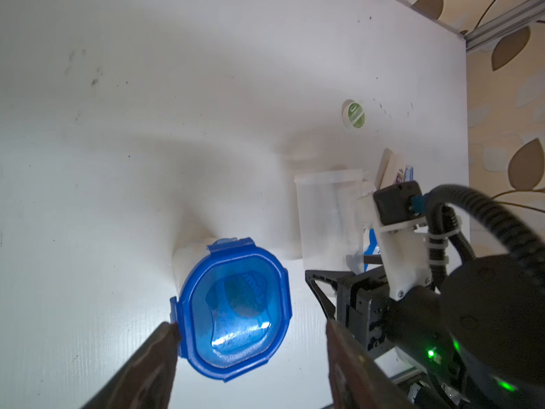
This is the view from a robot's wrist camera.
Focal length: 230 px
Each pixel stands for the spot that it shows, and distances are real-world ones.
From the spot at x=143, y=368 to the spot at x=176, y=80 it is 0.294 meters.
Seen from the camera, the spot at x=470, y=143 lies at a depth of 0.679 meters.
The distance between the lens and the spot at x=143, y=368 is 0.065 meters.
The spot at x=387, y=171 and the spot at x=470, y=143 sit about 0.401 meters from each other.
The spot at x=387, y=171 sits 0.461 meters from the camera.
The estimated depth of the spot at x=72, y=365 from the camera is 0.218 meters.
